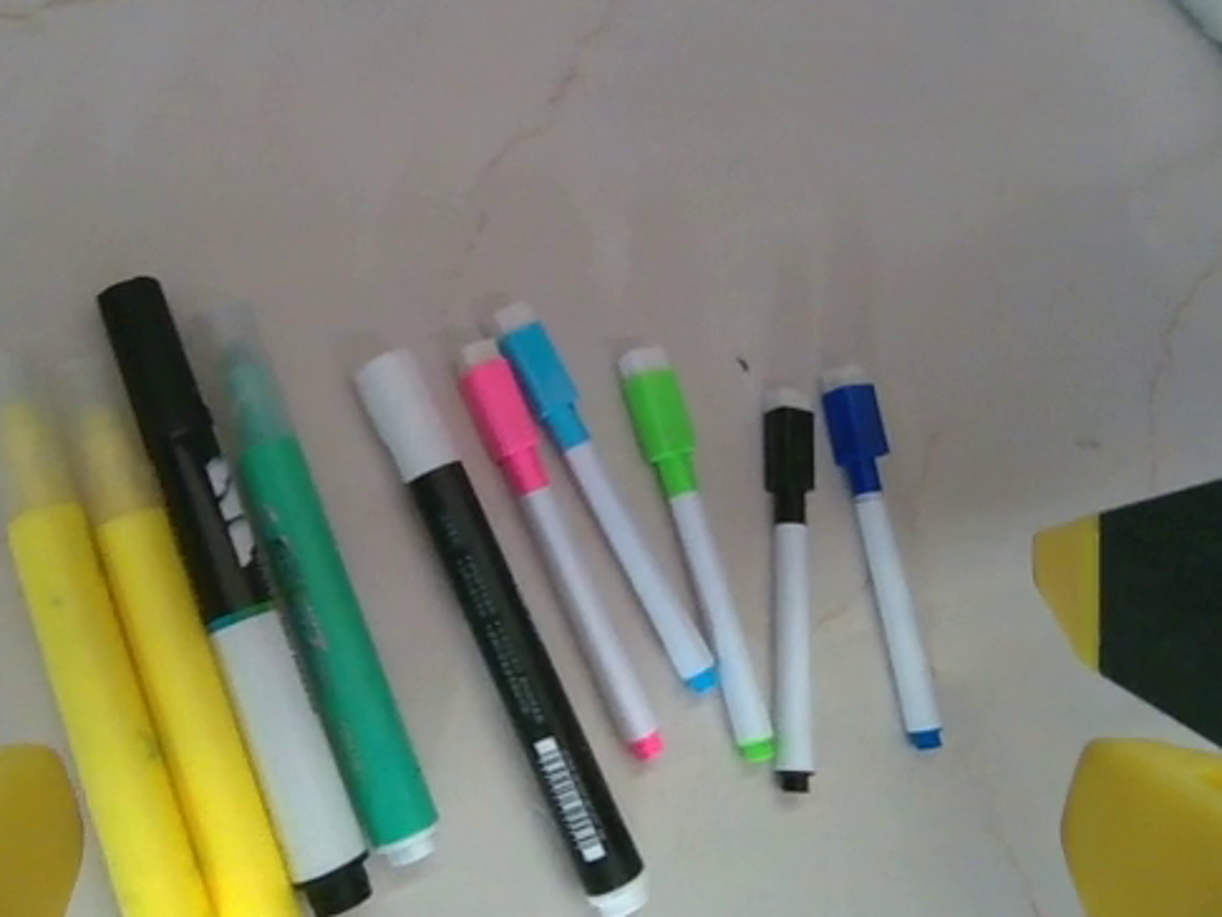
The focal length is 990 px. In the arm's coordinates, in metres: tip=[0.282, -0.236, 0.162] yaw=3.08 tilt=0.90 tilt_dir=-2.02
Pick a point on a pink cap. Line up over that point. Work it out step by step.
Pink cap: at (505, 424)
Going straight down, the gripper lands at: (302, 796)
Offset right in the image ≈ 0.045 m
Offset up in the image ≈ 0.088 m
Image right, in the arm's axes = (cos(yaw), sin(yaw)) = (cos(3.08), sin(3.08)) = (-0.998, 0.062)
Image up, in the arm's axes = (-sin(yaw), cos(yaw)) = (-0.062, -0.998)
Move = offset right * image right + offset up * image up = 0.045 * (-0.998, 0.062) + 0.088 * (-0.062, -0.998) = (-0.050, -0.085) m
Goal = tip + move = (0.282, -0.236) + (-0.050, -0.085) = (0.232, -0.321) m
Distance to move = sqrt((-0.050)^2 + (-0.085)^2) = 0.099 m
Lined up to begin with (within 0.02 m)? 0.099 >= 0.02, so no
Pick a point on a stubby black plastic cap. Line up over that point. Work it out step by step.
Stubby black plastic cap: at (341, 890)
Going straight down, the gripper lands at: (302, 796)
Offset right in the image ≈ 0.009 m
Offset up in the image ≈ -0.018 m
Image right, in the arm's axes = (cos(yaw), sin(yaw)) = (cos(3.08), sin(3.08)) = (-0.998, 0.062)
Image up, in the arm's axes = (-sin(yaw), cos(yaw)) = (-0.062, -0.998)
Move = offset right * image right + offset up * image up = 0.009 * (-0.998, 0.062) + (-0.018) * (-0.062, -0.998) = (-0.008, 0.019) m
Goal = tip + move = (0.282, -0.236) + (-0.008, 0.019) = (0.274, -0.217) m
Distance to move = sqrt((-0.008)^2 + 0.019^2) = 0.021 m
Lined up to begin with (within 0.02 m)? 0.021 >= 0.02, so no
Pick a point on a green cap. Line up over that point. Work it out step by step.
Green cap: at (656, 399)
Going straight down, the gripper lands at: (302, 796)
Offset right in the image ≈ 0.089 m
Offset up in the image ≈ 0.102 m
Image right, in the arm's axes = (cos(yaw), sin(yaw)) = (cos(3.08), sin(3.08)) = (-0.998, 0.062)
Image up, in the arm's axes = (-sin(yaw), cos(yaw)) = (-0.062, -0.998)
Move = offset right * image right + offset up * image up = 0.089 * (-0.998, 0.062) + 0.102 * (-0.062, -0.998) = (-0.095, -0.096) m
Goal = tip + move = (0.282, -0.236) + (-0.095, -0.096) = (0.187, -0.332) m
Distance to move = sqrt((-0.095)^2 + (-0.096)^2) = 0.135 m
Lined up to begin with (within 0.02 m)? 0.135 >= 0.02, so no
